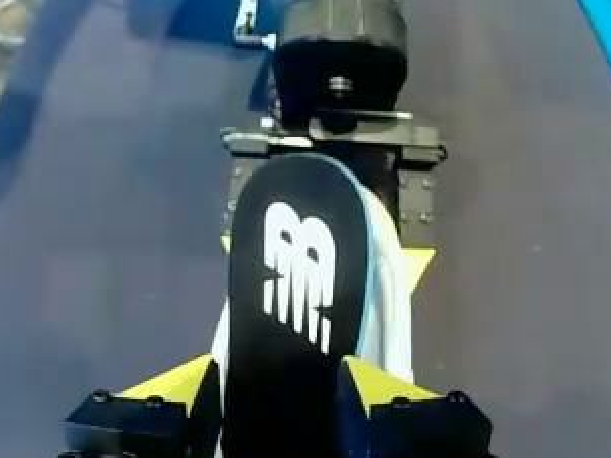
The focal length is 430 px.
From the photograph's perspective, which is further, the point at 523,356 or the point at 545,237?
the point at 545,237

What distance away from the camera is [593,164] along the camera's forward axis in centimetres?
29.1

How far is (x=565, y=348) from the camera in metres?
0.249

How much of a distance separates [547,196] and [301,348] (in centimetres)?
23.4

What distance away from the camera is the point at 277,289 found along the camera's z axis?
16.9 cm

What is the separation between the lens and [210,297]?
0.277 meters

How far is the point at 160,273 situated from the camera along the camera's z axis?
284mm

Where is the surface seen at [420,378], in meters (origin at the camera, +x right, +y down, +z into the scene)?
(0.074, 0.095, 0.253)

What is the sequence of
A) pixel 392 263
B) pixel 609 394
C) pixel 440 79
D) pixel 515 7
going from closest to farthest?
pixel 392 263 < pixel 609 394 < pixel 440 79 < pixel 515 7

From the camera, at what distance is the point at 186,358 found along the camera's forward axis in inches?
10.41

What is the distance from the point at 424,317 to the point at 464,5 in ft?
0.976

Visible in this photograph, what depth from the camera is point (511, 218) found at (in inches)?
11.09

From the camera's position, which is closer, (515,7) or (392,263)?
(392,263)

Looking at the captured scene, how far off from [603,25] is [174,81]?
429 millimetres

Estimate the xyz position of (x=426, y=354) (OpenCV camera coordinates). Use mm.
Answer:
(78, 81, 257)

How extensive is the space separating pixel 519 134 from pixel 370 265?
0.731 ft

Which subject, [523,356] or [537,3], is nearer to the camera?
[523,356]

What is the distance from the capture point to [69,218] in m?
0.302

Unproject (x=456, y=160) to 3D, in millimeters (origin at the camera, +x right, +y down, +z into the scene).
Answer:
(113, -50, 299)

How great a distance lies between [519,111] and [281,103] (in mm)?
207

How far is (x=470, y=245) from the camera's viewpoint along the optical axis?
278mm

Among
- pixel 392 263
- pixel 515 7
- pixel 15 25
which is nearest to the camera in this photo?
pixel 392 263
